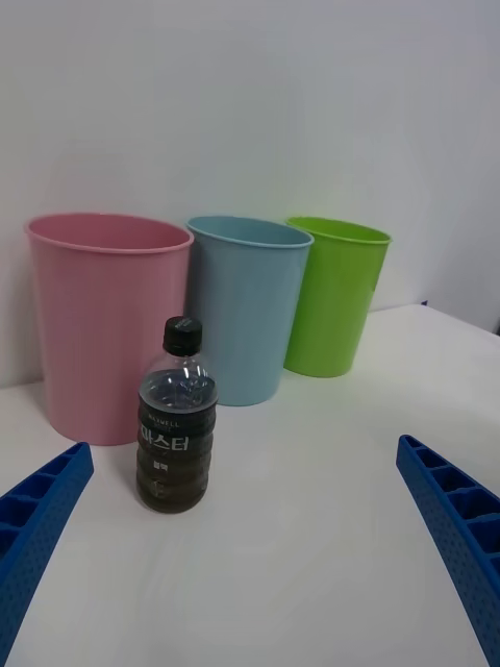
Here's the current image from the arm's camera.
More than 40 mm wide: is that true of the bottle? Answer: Yes
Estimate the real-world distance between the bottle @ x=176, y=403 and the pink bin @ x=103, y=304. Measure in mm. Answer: 120 mm
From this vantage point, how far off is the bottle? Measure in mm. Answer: 327 mm
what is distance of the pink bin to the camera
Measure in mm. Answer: 373 mm
